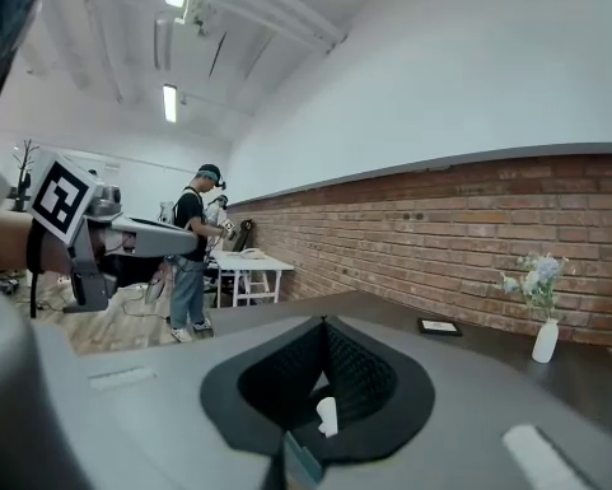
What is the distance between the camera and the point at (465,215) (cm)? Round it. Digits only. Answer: 61
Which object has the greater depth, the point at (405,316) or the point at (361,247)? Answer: point at (361,247)
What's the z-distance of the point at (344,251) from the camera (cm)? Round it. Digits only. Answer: 118
